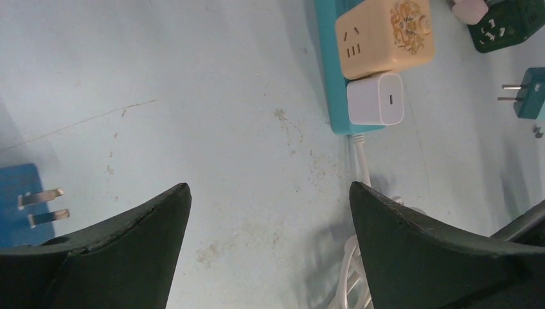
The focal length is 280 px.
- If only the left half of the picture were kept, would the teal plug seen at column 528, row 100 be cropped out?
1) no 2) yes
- 2
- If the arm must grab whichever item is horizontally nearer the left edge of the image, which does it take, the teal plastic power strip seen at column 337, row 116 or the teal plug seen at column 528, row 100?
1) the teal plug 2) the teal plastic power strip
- 2
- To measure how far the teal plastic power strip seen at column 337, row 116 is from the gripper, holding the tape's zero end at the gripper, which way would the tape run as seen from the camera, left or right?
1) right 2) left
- 1
